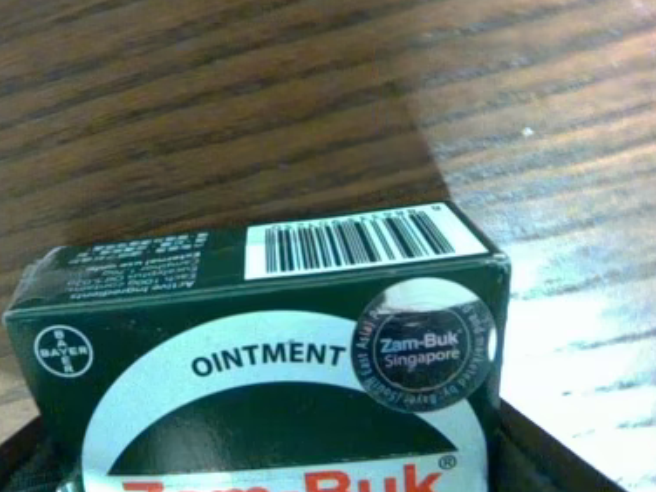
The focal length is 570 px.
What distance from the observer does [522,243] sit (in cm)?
9.6

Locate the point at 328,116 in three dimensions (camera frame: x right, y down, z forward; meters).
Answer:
(0.000, -0.020, 0.085)

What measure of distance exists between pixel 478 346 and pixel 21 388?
80 mm

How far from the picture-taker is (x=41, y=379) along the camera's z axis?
69 mm

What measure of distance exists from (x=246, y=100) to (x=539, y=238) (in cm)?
5.2

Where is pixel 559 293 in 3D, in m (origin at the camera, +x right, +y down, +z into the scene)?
(0.039, 0.008, 0.101)

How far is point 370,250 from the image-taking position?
2.99 inches

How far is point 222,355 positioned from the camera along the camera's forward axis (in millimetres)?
70

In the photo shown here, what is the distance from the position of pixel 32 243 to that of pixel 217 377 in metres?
0.043

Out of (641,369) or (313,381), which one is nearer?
(313,381)

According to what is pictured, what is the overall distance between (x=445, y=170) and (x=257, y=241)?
32 millimetres

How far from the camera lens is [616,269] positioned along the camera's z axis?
0.100 m

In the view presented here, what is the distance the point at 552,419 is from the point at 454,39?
72 mm

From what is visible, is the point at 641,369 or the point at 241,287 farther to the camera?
the point at 641,369

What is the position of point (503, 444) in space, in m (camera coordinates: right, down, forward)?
(0.024, 0.027, 0.081)

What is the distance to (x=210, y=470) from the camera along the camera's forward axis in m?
0.076

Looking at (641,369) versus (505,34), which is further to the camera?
(641,369)

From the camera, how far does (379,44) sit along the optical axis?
0.082 meters

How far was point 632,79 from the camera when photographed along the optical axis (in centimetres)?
8.8

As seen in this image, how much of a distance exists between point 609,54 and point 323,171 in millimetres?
45

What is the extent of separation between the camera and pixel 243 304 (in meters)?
0.068
